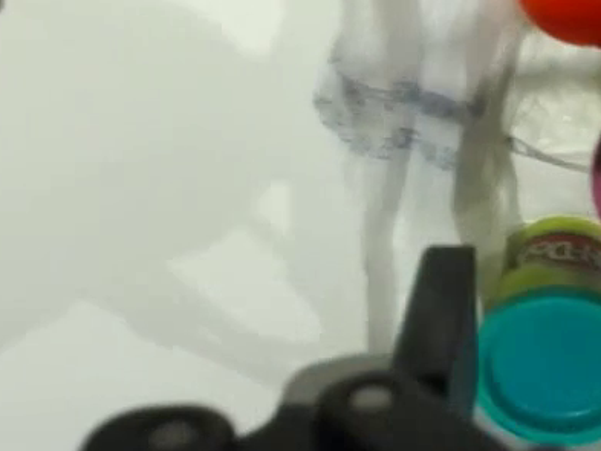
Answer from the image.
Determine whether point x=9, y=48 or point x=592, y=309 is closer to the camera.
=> Going with point x=592, y=309.
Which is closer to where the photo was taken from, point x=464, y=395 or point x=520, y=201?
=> Point x=464, y=395, I think.
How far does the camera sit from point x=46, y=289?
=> Point x=46, y=289 sits about 414 mm away.
